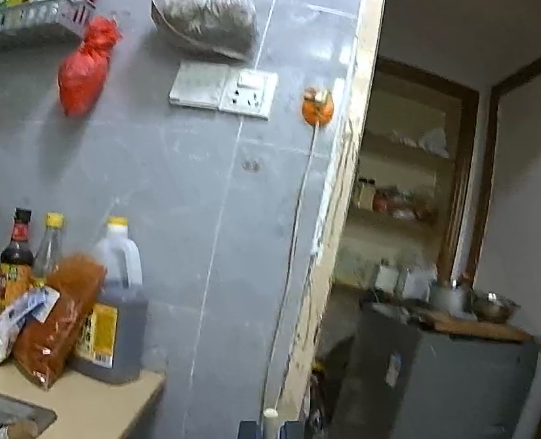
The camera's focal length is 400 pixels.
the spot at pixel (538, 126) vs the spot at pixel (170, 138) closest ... spot at pixel (170, 138)
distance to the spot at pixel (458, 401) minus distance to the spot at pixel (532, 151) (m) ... -0.409
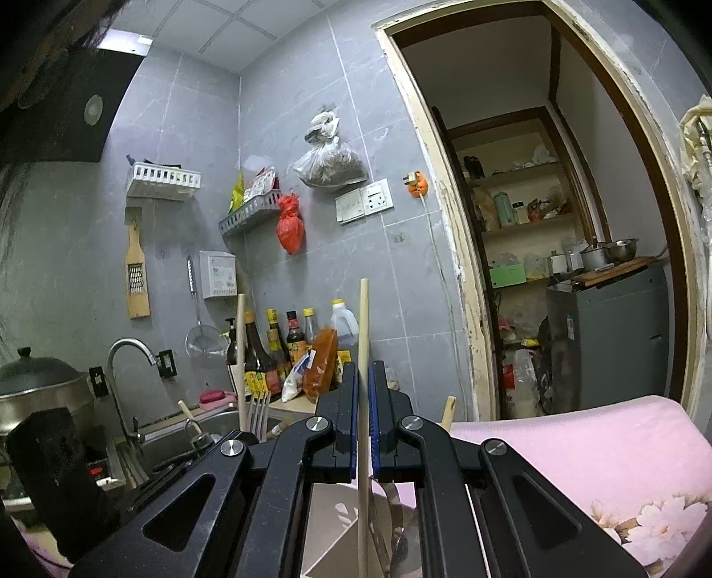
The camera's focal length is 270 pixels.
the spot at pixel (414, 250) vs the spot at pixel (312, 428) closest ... spot at pixel (312, 428)
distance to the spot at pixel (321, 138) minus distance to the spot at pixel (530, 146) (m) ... -0.811
